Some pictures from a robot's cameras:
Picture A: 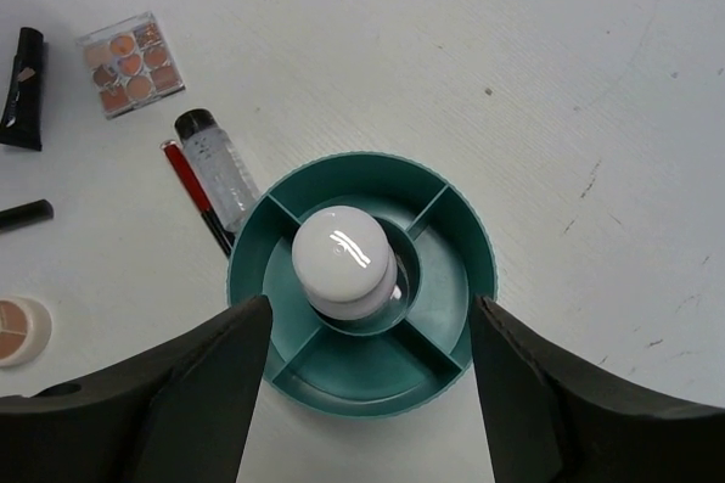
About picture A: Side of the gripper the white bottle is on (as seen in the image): left
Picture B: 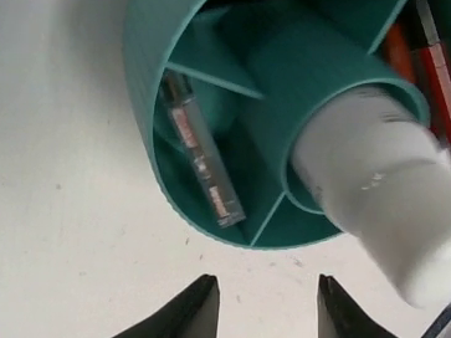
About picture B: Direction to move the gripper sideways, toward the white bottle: right.
